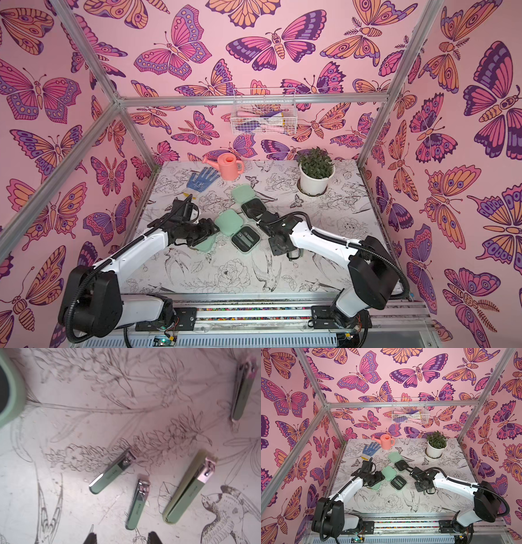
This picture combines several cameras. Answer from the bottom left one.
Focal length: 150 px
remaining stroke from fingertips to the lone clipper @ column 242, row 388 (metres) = 0.10
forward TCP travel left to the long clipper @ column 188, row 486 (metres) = 0.07
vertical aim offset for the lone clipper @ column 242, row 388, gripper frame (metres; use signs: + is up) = 0.08
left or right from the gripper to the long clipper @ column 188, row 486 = right
